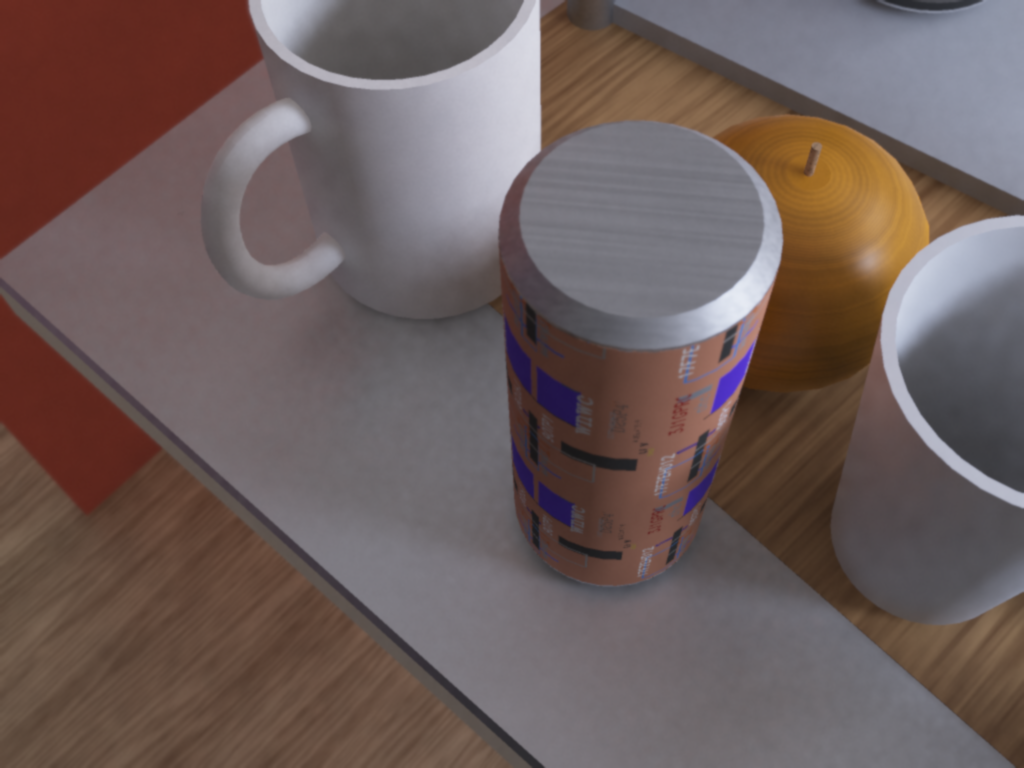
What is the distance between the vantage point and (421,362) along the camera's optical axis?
1.157 feet

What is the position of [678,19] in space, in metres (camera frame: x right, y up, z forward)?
(0.059, 0.130, 0.408)

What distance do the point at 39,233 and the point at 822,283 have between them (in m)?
0.25

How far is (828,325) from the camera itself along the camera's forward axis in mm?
292

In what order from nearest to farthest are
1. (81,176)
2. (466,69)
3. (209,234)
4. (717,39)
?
(466,69), (209,234), (717,39), (81,176)

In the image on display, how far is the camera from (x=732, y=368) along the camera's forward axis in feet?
0.73

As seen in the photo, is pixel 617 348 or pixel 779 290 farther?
pixel 779 290

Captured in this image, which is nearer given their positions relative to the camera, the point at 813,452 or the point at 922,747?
the point at 922,747

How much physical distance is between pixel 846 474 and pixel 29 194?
2.361ft

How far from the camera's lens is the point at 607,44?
41.5cm

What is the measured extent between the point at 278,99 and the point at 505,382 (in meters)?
0.11

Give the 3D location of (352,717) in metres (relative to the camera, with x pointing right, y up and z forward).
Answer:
(-0.144, -0.301, 1.034)

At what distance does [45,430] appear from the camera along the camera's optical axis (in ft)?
3.31

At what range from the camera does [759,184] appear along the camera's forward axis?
0.707 feet

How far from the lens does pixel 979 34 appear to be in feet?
1.31

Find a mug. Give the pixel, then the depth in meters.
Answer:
(387, 147), 0.289 meters

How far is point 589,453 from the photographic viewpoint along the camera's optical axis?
24.2cm

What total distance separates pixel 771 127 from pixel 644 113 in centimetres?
9.9
